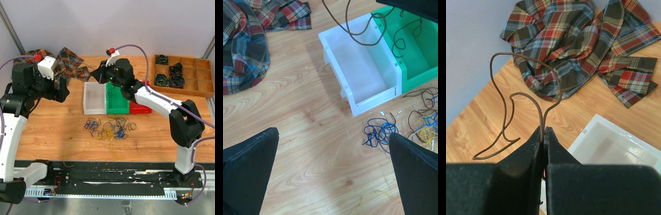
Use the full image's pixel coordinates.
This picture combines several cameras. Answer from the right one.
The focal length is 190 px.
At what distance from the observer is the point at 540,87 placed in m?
0.462

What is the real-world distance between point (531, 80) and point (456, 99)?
292 mm

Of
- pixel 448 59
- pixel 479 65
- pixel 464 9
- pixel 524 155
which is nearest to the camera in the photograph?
pixel 524 155

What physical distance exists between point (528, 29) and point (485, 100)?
240 millimetres

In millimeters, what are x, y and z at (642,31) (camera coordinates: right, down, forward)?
(201, -172, 435)

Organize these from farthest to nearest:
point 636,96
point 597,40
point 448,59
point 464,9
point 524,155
point 448,59
point 464,9
point 597,40
point 636,96
point 524,155

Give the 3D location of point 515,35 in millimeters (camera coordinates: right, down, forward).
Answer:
(-110, -208, 555)

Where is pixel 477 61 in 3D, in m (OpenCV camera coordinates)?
(-0.240, -0.144, 0.601)

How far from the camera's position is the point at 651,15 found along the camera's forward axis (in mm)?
441

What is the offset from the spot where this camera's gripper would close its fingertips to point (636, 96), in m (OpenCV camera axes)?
(0.169, -0.041, 0.227)

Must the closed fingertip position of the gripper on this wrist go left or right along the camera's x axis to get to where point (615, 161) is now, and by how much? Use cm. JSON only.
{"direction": "right", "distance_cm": 11.5}

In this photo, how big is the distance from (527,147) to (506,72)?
53.0cm

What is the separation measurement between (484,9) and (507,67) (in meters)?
0.173

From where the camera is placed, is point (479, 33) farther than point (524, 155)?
Yes

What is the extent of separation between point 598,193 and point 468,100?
0.676m

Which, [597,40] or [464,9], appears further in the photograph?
[464,9]

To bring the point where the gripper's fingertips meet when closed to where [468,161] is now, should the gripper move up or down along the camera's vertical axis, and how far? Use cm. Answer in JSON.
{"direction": "down", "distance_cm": 11.8}

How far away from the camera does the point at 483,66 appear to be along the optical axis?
620 millimetres

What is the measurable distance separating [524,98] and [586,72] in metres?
0.176

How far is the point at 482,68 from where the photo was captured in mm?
621

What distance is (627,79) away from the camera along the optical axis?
1.274 feet

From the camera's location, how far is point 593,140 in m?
0.327

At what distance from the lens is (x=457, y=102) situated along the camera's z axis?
0.621 meters

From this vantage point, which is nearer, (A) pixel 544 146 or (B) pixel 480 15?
(A) pixel 544 146

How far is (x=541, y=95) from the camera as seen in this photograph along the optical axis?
46.6 cm

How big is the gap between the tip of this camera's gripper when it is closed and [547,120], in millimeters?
296

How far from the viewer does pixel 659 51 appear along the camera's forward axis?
1.323ft
